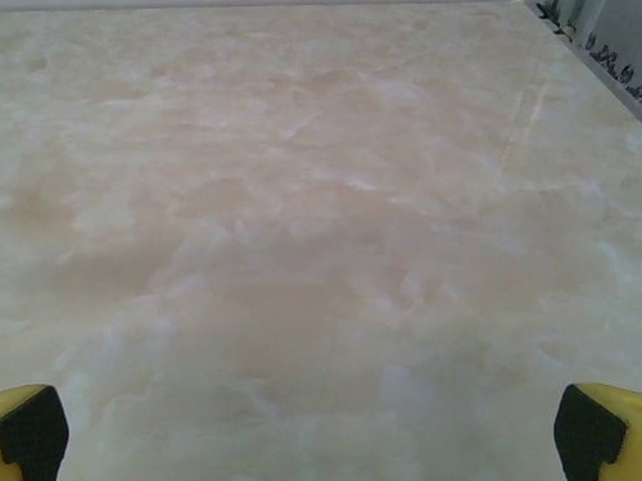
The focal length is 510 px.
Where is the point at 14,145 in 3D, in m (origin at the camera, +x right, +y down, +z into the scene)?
(-0.163, -0.051, 0.262)

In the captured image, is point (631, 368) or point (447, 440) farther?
point (631, 368)

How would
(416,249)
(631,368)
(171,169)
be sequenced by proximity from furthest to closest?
1. (171,169)
2. (416,249)
3. (631,368)

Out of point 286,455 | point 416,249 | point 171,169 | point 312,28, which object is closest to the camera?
point 286,455

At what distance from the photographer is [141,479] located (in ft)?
0.52

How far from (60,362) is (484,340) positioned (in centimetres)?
15.8

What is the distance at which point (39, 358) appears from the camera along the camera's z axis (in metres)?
0.18

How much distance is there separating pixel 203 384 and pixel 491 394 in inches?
4.02

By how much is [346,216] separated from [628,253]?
130 mm

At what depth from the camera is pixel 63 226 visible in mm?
225

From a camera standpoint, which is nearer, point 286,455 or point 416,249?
point 286,455

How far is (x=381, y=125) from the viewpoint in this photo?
289mm

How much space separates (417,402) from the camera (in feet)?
0.59

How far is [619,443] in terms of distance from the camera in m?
0.08

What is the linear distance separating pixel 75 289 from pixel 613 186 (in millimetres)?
263

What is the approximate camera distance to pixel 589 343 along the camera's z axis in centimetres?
19.8

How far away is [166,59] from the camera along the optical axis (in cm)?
32.8

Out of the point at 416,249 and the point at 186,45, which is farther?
the point at 186,45

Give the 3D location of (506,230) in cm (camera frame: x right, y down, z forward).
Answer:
(8.7, -0.5, 23.7)

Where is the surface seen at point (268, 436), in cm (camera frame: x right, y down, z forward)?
(-1.7, 6.5, 16.8)

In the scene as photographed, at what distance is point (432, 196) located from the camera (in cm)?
25.0

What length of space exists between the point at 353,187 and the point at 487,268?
75 mm

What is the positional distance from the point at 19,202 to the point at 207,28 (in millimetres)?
195
